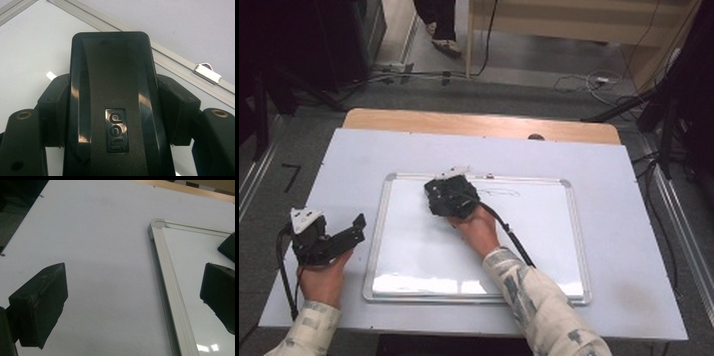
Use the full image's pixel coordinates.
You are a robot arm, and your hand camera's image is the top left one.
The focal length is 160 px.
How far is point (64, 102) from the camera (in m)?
0.080
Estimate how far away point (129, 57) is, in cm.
9.1
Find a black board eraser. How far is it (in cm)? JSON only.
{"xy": [110, 66], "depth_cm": 8.9}
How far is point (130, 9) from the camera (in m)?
0.167
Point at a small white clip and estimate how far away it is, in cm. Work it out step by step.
Position in the image: (207, 72)
Opposite edges: (196, 65), (219, 78)
Span in pixels = √((219 − 196)² + (78 − 65)²) = 26 px
True span ≈ 1.9 cm
Depth = focal length × true span ÷ span in pixels = 160 × 1.9 ÷ 26 = 11.7 cm
